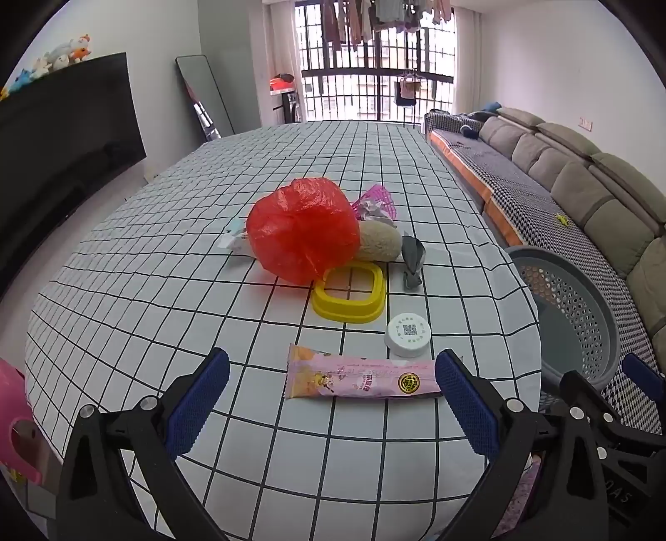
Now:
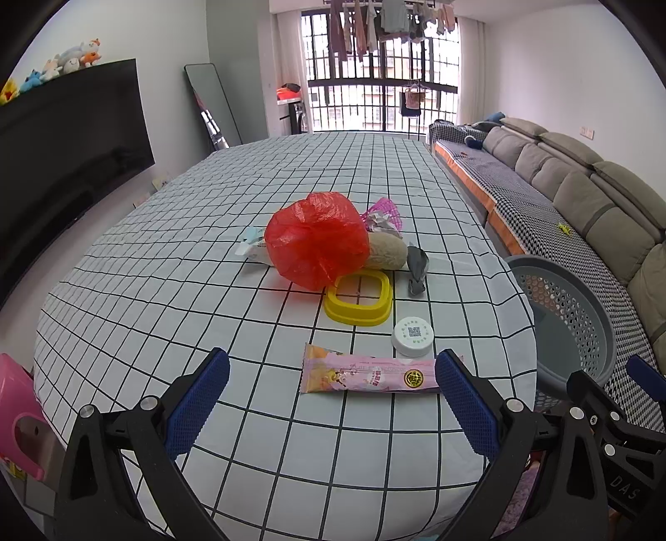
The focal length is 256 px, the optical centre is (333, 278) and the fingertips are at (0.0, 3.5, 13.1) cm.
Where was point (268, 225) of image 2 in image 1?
[249, 215]
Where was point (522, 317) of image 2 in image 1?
[525, 313]
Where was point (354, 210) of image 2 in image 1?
[343, 197]
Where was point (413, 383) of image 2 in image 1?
[409, 388]
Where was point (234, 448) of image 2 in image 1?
[217, 457]
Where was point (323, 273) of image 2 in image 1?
[310, 265]
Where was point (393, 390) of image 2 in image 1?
[386, 396]
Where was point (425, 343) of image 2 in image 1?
[421, 342]
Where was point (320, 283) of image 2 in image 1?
[307, 276]
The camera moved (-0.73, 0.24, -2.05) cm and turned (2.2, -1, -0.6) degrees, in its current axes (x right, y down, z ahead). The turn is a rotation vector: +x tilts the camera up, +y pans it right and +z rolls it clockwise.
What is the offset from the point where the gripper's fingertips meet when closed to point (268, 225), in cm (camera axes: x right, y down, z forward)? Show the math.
Same point in image 1: (249, 215)
Lens distortion: too large to triangulate
Depth by eye ≈ 23.1 cm
Right of the camera ≈ -6.1 cm
Down from the camera ≈ -5.0 cm
Offset = (right, down, depth) − fingertips = (-6.1, -5.0, 23.1) − (0.0, 3.5, 13.1) = (-6.1, -8.5, 10.0) cm
Would closing now pinch that exact spot? no
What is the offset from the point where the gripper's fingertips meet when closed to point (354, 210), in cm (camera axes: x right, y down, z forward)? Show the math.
Same point in image 1: (343, 197)
Lens distortion: small
With the camera's turn undone = (343, 197) rotated by (-2.2, 1, 0.6) degrees = (348, 208)
Disparity in x = 348 − 354 = -6 px, too small to triangulate
Depth by eye ≈ 23.2 cm
Right of the camera ≈ 2.0 cm
Down from the camera ≈ -6.4 cm
Offset = (right, down, depth) − fingertips = (2.0, -6.4, 23.2) − (0.0, 3.5, 13.1) = (2.0, -9.9, 10.1) cm
Would closing now pinch that exact spot? no
